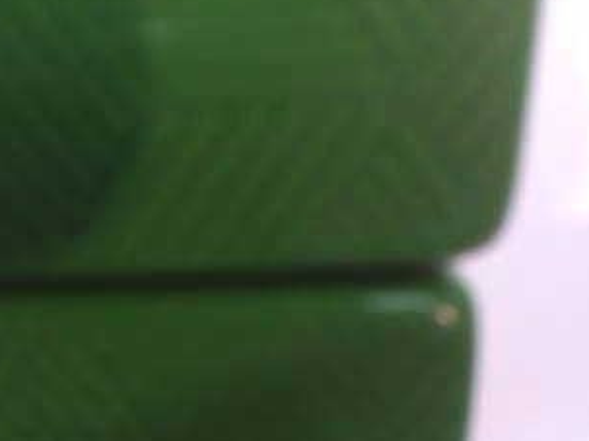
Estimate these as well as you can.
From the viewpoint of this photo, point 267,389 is 2 inches away.
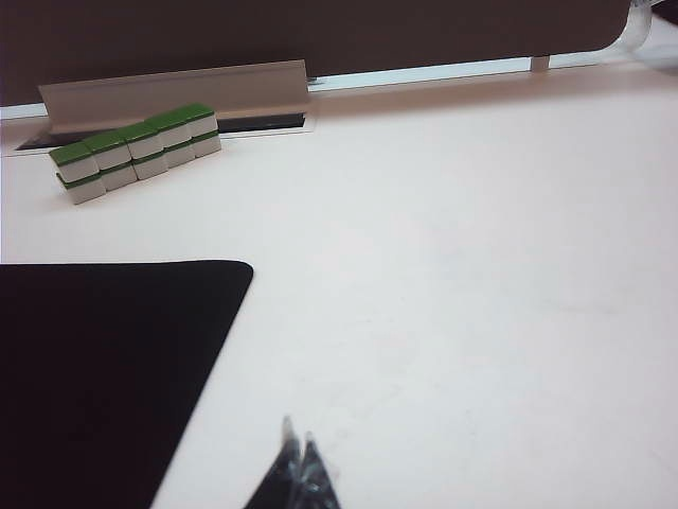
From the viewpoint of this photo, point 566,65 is 27 inches away.
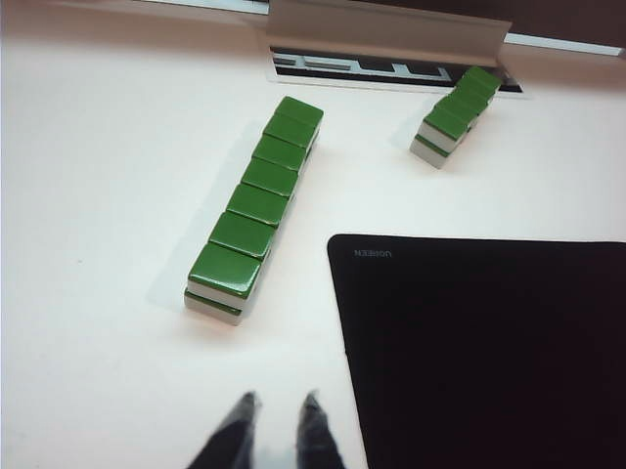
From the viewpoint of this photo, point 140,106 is 18 inches away.
